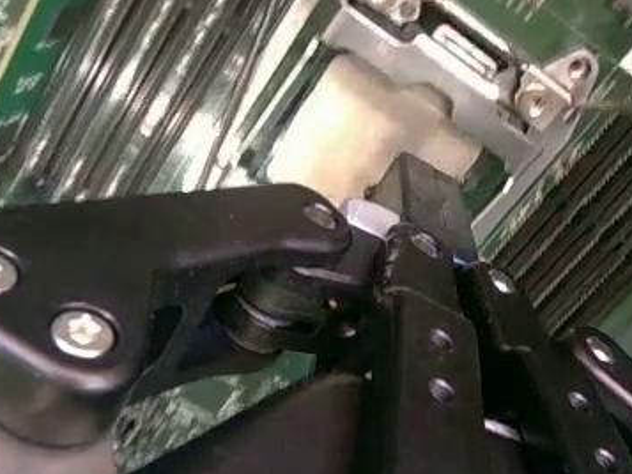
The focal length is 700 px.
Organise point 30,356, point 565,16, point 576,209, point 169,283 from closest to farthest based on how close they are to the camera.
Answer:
point 30,356, point 169,283, point 565,16, point 576,209

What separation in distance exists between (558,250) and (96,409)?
0.495 ft

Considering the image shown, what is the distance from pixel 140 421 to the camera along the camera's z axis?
0.749ft

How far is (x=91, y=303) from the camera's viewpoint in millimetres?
75

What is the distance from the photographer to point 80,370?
0.067 metres

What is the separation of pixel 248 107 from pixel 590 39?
86 millimetres

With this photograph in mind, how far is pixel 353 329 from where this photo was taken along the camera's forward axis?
116 mm

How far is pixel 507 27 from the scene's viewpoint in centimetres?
16.7

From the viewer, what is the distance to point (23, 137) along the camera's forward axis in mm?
181

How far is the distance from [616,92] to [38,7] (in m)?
0.135

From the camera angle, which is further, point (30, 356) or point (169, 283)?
point (169, 283)

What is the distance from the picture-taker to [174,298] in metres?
0.091

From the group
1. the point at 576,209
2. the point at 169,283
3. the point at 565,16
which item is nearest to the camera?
the point at 169,283

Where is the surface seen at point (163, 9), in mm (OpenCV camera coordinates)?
(-36, -54, 168)

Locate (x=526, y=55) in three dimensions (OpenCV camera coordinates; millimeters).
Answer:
(52, -45, 168)

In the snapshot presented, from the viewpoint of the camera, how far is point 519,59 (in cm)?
16.6

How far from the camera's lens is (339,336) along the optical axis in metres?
0.115

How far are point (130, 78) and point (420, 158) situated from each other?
75mm

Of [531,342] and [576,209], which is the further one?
[576,209]

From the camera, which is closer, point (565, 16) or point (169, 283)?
point (169, 283)

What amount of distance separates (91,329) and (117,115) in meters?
0.119

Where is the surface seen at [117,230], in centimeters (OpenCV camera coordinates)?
(-2.4, -0.1, 8.8)
